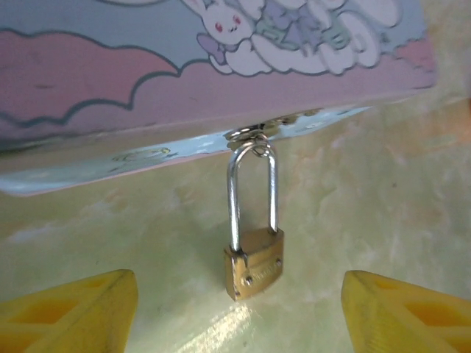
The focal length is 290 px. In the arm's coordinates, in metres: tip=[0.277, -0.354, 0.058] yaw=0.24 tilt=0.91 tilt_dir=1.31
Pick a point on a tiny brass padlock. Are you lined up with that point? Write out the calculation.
Tiny brass padlock: at (254, 254)
Where the gripper would land if it went straight down: (188, 261)
Offset right in the picture ≈ 0.022 m
Offset up in the picture ≈ 0.004 m
Picture right, in the arm's axes = (cos(yaw), sin(yaw)) = (cos(0.24), sin(0.24)) = (0.971, 0.238)
Picture up, in the arm's axes = (-sin(yaw), cos(yaw)) = (-0.238, 0.971)
Move = offset right × picture right + offset up × picture up = 0.022 × (0.971, 0.238) + 0.004 × (-0.238, 0.971) = (0.020, 0.009) m
Target = tip + move = (0.277, -0.354) + (0.020, 0.009) = (0.297, -0.345) m
Distance to move = √(0.020² + 0.009²) = 0.022 m
Lined up (within 0.02 m)? 0.022 ≥ 0.02, so no
